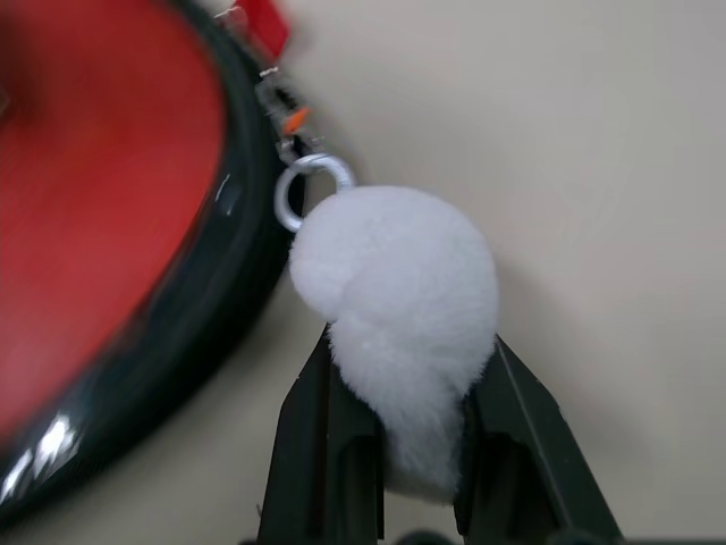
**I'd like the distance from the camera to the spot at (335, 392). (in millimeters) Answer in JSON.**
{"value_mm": 65}

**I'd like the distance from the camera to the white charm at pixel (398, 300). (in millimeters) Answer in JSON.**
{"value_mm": 65}

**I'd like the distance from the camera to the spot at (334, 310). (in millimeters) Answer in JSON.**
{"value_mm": 72}

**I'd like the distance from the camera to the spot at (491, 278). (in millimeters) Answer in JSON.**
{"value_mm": 72}

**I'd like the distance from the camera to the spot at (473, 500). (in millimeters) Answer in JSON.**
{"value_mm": 65}

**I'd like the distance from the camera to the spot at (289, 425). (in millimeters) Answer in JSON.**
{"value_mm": 62}

